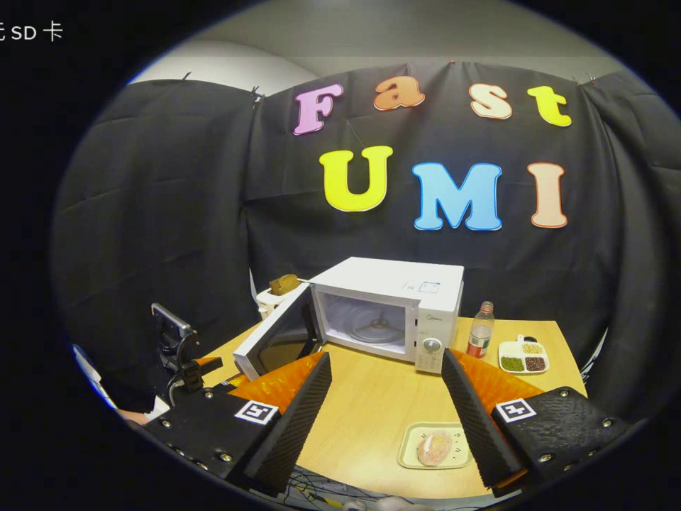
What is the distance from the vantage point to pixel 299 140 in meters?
0.980

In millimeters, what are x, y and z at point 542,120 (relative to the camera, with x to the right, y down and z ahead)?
(764, -654, 475)

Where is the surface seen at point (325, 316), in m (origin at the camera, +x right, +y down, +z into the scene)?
(-0.049, 0.209, 0.674)

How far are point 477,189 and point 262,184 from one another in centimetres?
100.8

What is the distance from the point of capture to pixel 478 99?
0.590m

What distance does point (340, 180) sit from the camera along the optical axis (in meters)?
0.935

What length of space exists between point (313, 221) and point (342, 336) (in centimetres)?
60.8

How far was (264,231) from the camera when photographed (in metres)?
1.131

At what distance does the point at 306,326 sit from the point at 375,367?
0.235 m

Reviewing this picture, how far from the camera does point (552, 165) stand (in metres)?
0.518

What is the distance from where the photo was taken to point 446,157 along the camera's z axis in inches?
28.57

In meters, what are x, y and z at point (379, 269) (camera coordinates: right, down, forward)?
(0.120, 0.048, 0.689)

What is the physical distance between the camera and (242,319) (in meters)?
1.186

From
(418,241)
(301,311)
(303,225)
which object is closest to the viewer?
(301,311)

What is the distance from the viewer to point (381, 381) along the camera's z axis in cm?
50.8

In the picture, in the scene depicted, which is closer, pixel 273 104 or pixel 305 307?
pixel 305 307

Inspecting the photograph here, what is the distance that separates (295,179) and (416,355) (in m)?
0.966

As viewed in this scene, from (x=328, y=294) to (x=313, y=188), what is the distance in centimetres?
58.8

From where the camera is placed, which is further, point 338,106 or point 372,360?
point 338,106

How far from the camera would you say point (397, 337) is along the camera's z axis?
620 mm

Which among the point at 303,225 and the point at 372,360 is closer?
the point at 372,360

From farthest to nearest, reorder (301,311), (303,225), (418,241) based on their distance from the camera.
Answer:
(303,225) → (418,241) → (301,311)

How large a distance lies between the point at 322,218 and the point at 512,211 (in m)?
0.801
